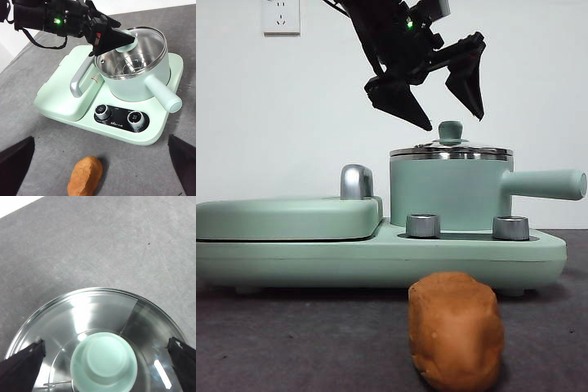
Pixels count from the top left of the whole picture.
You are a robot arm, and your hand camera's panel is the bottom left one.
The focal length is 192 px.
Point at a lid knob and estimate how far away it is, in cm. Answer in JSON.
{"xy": [104, 366], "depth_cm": 12.4}
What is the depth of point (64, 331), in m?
0.209
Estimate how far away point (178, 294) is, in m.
0.372
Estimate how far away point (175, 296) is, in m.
0.370
